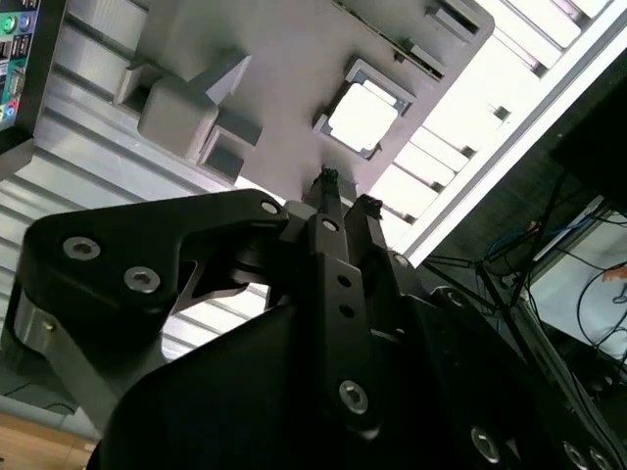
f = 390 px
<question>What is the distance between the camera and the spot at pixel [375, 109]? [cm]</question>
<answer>29.5</answer>
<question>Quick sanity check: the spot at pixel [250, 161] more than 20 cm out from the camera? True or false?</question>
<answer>True</answer>
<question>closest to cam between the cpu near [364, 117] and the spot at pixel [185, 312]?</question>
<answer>cpu near [364, 117]</answer>
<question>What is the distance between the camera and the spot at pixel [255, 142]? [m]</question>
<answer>0.295</answer>
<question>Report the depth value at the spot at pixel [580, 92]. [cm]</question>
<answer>30.6</answer>
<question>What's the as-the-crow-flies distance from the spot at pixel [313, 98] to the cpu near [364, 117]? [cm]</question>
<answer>4.4</answer>
